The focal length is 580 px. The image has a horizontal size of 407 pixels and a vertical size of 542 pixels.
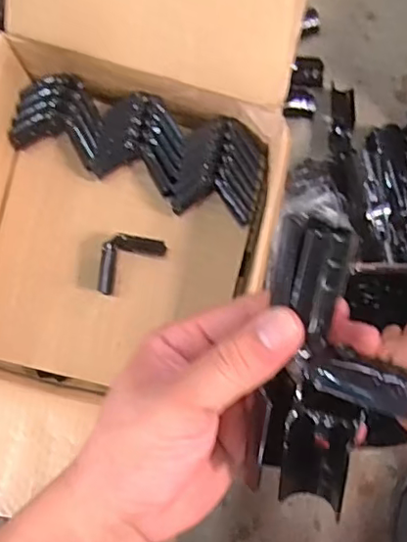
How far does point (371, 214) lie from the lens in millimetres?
667

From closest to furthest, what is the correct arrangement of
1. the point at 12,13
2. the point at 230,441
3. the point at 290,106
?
the point at 230,441
the point at 12,13
the point at 290,106

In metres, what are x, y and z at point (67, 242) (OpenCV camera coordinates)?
(-0.146, -0.026, 0.678)

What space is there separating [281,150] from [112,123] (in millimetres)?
189

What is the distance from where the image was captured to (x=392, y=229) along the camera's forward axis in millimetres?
679

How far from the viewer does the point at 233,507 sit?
65.5cm

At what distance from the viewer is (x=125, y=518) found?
0.25m

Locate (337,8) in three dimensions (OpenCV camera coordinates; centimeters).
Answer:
(16.9, -31.5, 77.7)

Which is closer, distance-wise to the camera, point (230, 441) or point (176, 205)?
point (230, 441)

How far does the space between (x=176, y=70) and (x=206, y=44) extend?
0.04 meters

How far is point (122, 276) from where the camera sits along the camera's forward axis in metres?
0.67

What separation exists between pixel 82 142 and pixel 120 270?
138 mm

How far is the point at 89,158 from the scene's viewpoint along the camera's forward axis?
677 millimetres

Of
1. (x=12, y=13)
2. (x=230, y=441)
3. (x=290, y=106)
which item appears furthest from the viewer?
(x=290, y=106)

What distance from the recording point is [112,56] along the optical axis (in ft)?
2.09

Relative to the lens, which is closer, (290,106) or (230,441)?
(230,441)

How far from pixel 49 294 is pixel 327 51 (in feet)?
1.46

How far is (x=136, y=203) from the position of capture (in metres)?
0.69

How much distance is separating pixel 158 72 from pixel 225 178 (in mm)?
120

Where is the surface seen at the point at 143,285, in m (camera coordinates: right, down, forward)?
(-0.066, 0.020, 0.678)

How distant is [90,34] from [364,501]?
579mm

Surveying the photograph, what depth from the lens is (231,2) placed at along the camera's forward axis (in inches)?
24.07
